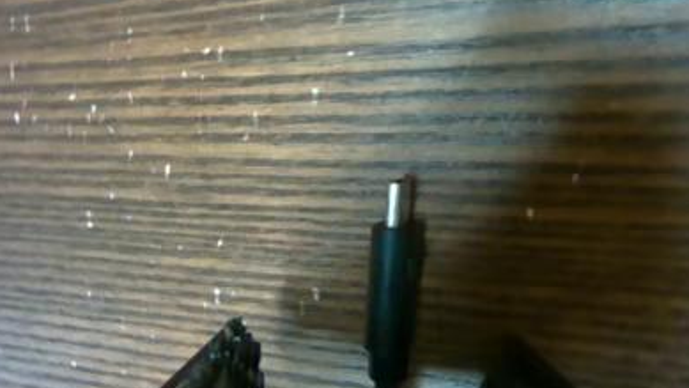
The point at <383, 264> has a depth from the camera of 0.098 metres.
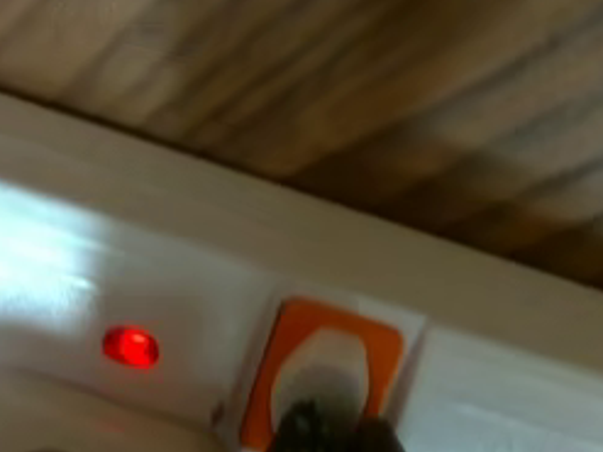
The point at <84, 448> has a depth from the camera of 0.084 metres.
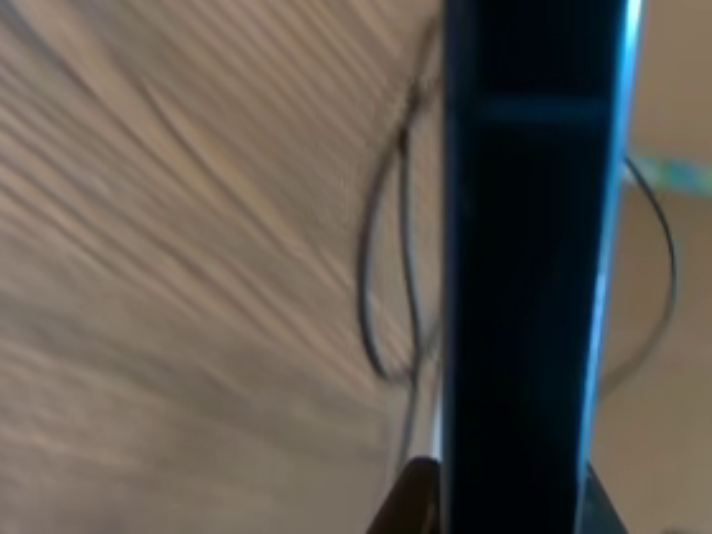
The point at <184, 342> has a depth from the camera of 0.302 metres.
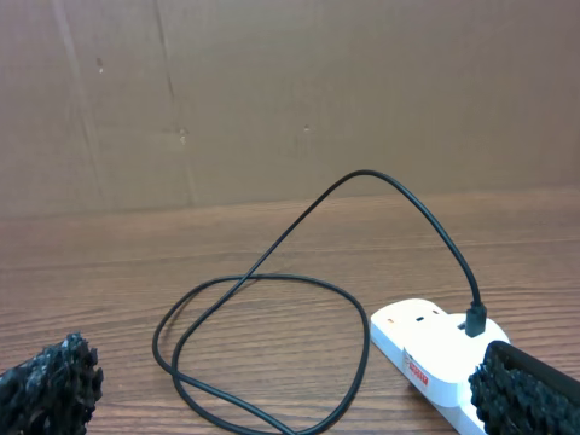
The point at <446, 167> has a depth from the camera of 0.593 metres.
